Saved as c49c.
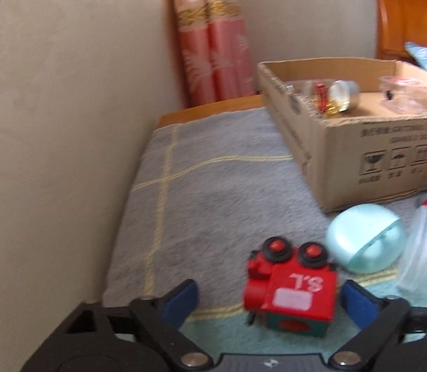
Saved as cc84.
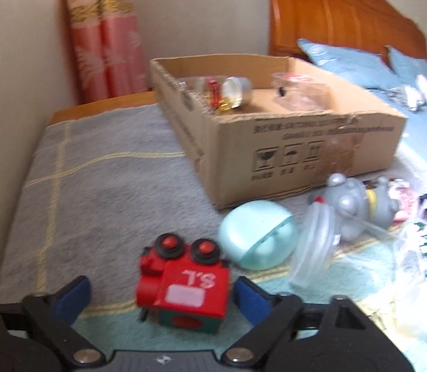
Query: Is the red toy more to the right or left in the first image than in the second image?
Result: Right
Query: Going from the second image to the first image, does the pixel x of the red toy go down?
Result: No
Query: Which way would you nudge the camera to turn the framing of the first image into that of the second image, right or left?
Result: Right
